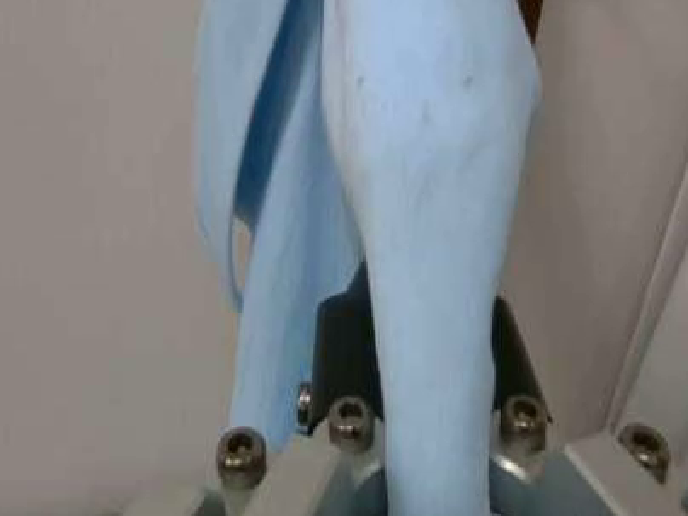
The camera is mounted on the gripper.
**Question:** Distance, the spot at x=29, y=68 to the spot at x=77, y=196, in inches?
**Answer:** 3.8 inches.

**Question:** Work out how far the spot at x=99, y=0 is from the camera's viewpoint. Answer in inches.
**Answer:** 19.2 inches.

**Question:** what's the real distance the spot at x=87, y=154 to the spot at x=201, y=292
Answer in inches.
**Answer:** 6.3 inches.

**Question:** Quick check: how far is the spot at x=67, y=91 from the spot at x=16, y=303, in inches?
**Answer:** 7.0 inches.

